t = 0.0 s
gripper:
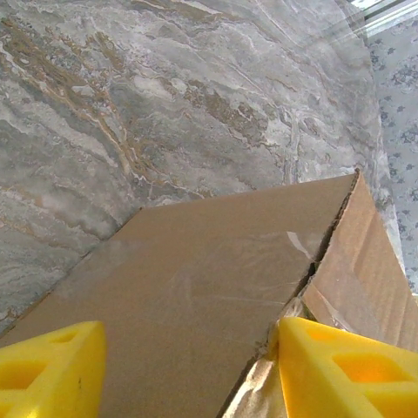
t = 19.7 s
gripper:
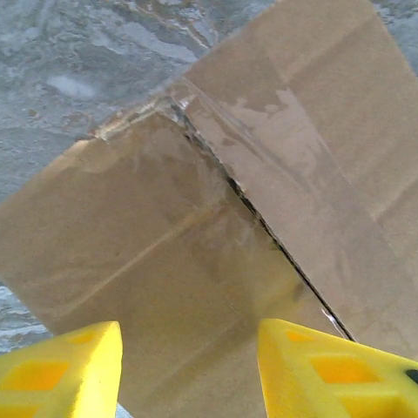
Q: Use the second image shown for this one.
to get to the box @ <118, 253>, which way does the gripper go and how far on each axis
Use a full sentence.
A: In gripper coordinates, the offset from the fingertips to the box @ <118, 253> is 1.8 cm to the left, 2.3 cm up and 0.7 cm forward.
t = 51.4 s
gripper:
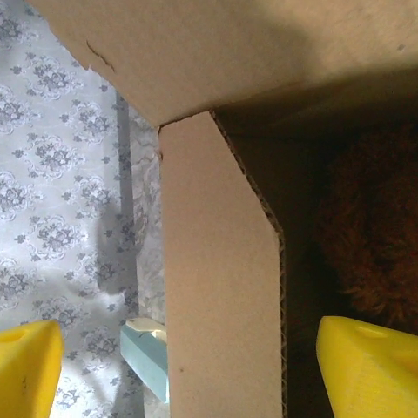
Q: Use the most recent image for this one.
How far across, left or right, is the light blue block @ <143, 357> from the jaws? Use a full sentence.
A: The lateral move that lines the hand up with the light blue block @ <143, 357> is 4.5 cm to the left.
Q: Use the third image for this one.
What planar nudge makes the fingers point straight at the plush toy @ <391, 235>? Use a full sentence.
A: Before approaching the plush toy @ <391, 235>, the arm must first move 8.4 cm to the right and 0.2 cm up.
